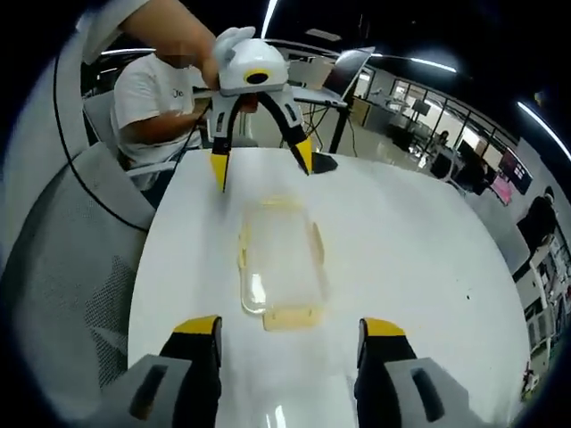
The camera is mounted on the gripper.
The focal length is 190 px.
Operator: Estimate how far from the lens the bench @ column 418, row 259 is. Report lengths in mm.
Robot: Approx. 301 mm.
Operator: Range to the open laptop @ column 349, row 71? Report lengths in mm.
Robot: Approx. 444 mm.
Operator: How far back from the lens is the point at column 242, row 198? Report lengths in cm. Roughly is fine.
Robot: Approx. 33 cm.
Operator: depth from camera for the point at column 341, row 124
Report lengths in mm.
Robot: Approx. 708 mm.
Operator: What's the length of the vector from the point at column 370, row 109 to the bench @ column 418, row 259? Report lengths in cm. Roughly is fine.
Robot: Approx. 481 cm.
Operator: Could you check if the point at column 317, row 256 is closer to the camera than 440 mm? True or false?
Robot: True.
